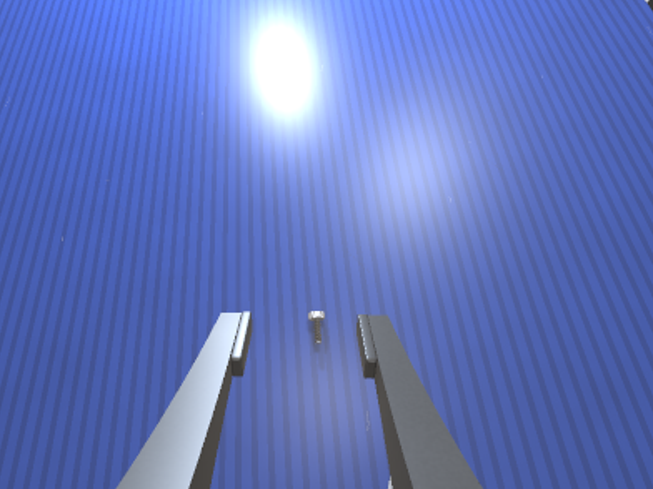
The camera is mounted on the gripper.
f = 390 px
(1) Range to the bolt @ (317, 320)?
a) 15.1 cm b) 28.6 cm c) 8.0 cm
Solution: b)
(2) camera to the spot at (485, 57) longer than camera to the spot at (602, 172)?
a) No b) Yes
Solution: b)
(3) dist the bolt @ (317, 320) to the spot at (470, 409)?
a) 3.3 cm b) 7.8 cm c) 5.1 cm d) 11.9 cm
Solution: d)
(4) Report the depth value at the spot at (545, 240).
a) 31.7 cm b) 16.7 cm c) 8.8 cm
Solution: a)
(5) What is the depth value of the spot at (214, 243)?
a) 52.1 cm b) 12.3 cm c) 19.9 cm d) 32.2 cm
Solution: d)
